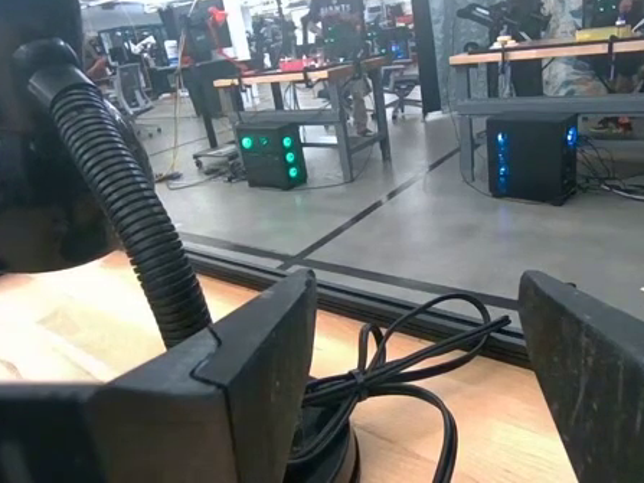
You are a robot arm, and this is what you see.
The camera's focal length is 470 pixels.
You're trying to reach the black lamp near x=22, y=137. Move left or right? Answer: Left.
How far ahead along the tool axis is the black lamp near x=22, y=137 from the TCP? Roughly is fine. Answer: 13 cm.
